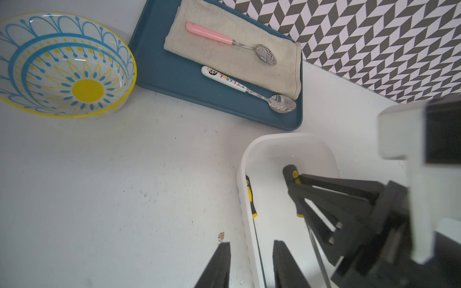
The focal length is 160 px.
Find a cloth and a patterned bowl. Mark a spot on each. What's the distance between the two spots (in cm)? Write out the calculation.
Cloth: at (237, 62), depth ≈ 32.4 cm
Patterned bowl: at (68, 64), depth ≈ 22.4 cm
Offset in the image plane ≈ 24.2 cm
Depth offset = 32.4 − 22.4 = 10.0 cm
Straight-line distance = √(offset in the image plane² + depth offset²) = √(24.2² + 10.0²) = 26.2 cm
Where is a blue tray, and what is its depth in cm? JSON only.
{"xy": [159, 64], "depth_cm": 28.0}
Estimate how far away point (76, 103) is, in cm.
22.3
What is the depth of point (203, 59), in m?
0.300
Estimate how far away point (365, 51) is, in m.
0.405
